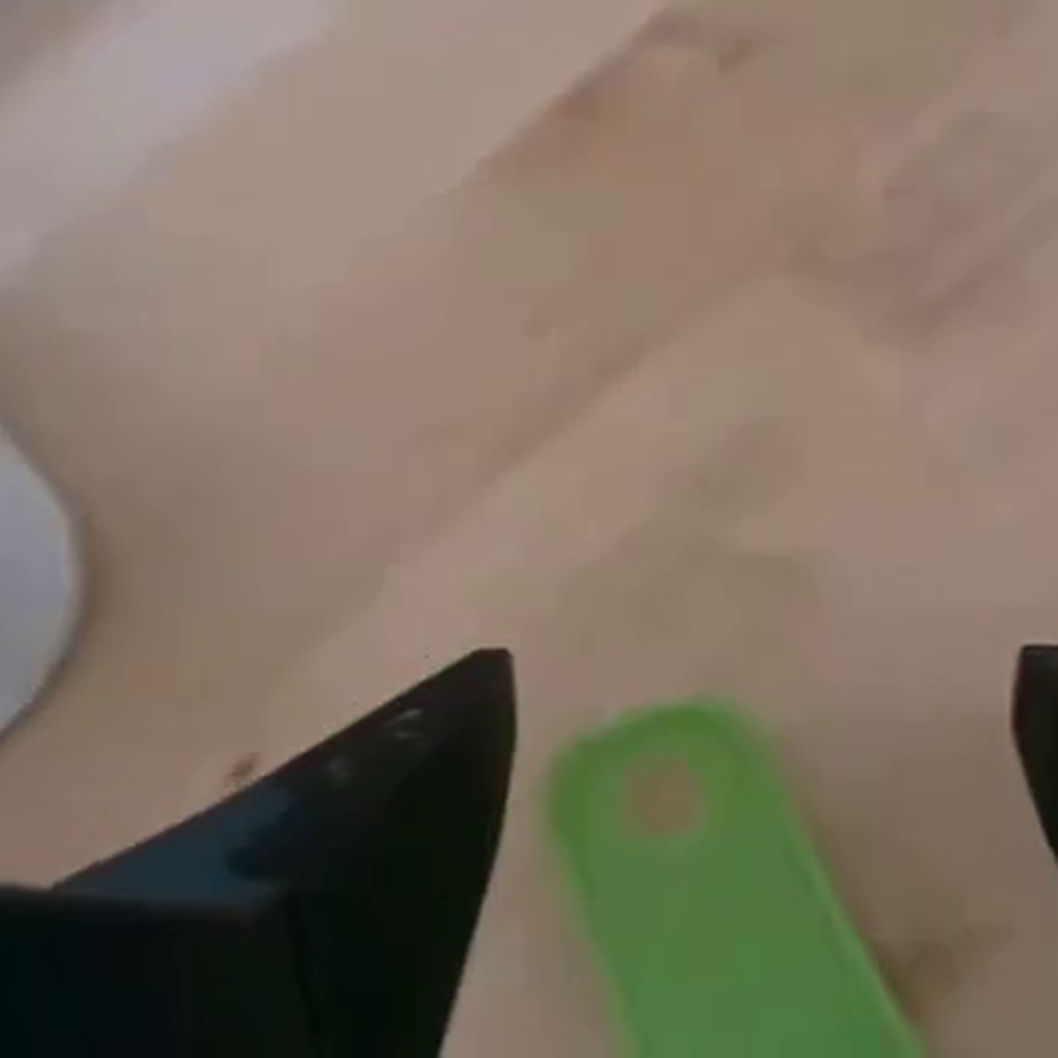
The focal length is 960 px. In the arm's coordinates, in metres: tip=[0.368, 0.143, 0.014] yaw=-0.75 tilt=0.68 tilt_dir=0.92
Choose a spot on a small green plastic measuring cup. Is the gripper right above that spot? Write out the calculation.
Small green plastic measuring cup: at (695, 880)
Going straight down, the gripper lands at: (760, 725)
Gap right in the picture ~ -0.009 m
Gap up in the picture ~ -0.019 m
Picture right, in the arm's axes = (cos(yaw), sin(yaw)) = (cos(-0.75), sin(-0.75)) = (0.732, -0.682)
Picture up, in the arm's axes = (-sin(yaw), cos(yaw)) = (0.682, 0.732)
Move = gap right * picture right + gap up * picture up = -0.009 * (0.732, -0.682) + (-0.019) * (0.682, 0.732) = (-0.020, -0.008) m
Goal = tip + move = (0.368, 0.143) + (-0.020, -0.008) = (0.348, 0.135) m
Length of the move = sqrt((-0.020)**2 + (-0.008)**2) = 0.022 m
Lined up (within 0.02 m)? 0.022 >= 0.02, so no
